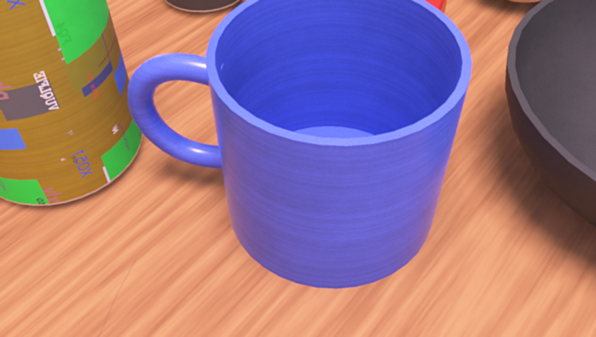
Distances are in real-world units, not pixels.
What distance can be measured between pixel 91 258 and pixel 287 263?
81mm

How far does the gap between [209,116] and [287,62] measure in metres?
0.062

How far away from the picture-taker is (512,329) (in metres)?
0.222

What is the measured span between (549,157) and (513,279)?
0.052 metres

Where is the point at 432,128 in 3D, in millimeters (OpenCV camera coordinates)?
(40, -12, 182)

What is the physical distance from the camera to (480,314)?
0.742ft

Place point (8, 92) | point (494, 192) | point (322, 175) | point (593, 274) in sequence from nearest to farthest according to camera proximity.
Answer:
point (322, 175)
point (8, 92)
point (593, 274)
point (494, 192)

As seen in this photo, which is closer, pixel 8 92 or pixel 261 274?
pixel 8 92

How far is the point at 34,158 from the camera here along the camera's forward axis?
0.236 meters

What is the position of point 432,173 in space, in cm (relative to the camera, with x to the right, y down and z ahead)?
(4.5, 0.2, 20.4)

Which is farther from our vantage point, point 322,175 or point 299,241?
point 299,241

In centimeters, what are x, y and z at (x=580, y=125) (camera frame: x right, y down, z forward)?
(13.2, -2.0, 28.4)

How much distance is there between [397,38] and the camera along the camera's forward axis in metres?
0.238

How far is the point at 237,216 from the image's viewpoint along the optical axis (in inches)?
9.15

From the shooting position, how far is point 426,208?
0.722ft

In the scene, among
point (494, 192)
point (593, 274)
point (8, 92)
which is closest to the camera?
point (8, 92)

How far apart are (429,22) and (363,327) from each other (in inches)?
4.49

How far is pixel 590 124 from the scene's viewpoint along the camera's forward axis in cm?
28.5

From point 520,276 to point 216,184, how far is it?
0.431 ft

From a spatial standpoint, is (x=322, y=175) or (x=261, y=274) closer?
(x=322, y=175)

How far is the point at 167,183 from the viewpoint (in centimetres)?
27.0

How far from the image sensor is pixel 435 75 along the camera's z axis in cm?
23.0

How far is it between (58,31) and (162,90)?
0.344 feet
